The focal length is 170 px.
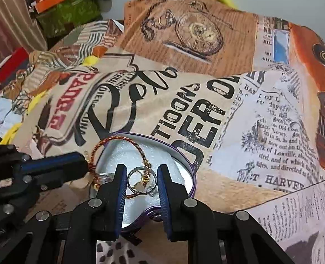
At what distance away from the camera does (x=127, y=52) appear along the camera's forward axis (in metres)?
0.397

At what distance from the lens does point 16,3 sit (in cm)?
78.0

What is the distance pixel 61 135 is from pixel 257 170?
0.250 meters

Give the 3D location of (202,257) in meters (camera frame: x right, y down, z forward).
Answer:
(0.016, 0.045, 0.049)

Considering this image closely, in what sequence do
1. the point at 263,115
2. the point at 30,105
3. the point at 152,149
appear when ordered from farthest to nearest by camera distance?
1. the point at 30,105
2. the point at 263,115
3. the point at 152,149

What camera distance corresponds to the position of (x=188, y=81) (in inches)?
11.70

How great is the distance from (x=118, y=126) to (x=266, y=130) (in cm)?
19.1

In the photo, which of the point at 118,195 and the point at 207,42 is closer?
the point at 118,195

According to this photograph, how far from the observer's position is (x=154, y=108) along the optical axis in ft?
0.729

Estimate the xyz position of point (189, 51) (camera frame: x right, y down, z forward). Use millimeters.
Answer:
(68, -189, 377)

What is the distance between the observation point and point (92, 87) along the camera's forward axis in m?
0.241

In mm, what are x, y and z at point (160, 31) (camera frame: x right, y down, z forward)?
(1, -246, 376)

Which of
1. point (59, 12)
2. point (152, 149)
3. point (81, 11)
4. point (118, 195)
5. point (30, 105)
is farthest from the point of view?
point (81, 11)

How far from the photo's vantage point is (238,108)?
218mm

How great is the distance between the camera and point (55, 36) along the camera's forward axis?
118.9 cm

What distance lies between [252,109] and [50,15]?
1568 mm

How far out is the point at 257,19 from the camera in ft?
1.491

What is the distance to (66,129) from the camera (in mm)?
214

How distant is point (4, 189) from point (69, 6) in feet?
4.971

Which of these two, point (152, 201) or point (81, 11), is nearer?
point (152, 201)

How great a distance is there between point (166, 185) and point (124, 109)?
14.4 cm

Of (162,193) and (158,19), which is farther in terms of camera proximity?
(158,19)
